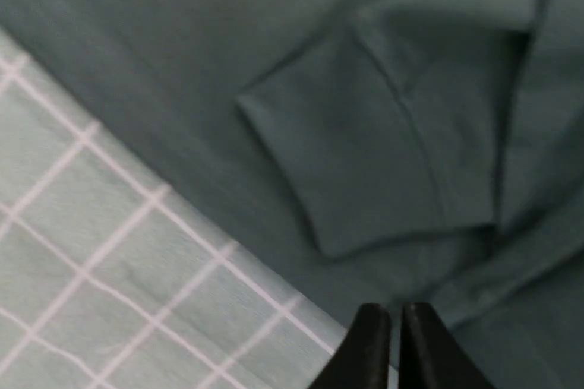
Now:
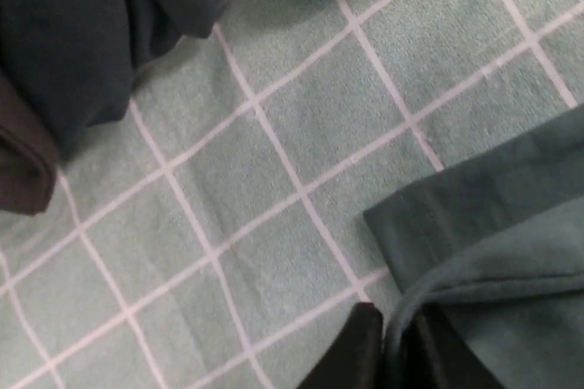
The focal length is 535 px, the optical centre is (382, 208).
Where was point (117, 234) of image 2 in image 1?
out of view
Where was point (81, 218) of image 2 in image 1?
out of view
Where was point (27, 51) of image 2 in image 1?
out of view
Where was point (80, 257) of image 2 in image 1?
out of view
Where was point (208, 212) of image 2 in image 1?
out of view
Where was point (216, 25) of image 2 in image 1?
out of view
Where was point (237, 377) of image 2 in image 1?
out of view
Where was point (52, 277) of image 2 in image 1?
out of view
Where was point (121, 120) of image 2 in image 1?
out of view
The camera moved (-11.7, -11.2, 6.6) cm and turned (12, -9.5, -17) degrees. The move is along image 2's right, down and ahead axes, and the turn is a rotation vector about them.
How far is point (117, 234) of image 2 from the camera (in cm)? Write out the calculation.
Match in image 1: out of view, so can't triangulate
Estimated depth ≈ 22.0 cm
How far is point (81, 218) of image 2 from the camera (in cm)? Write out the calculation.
Match in image 1: out of view, so can't triangulate
Estimated depth ≈ 22.5 cm
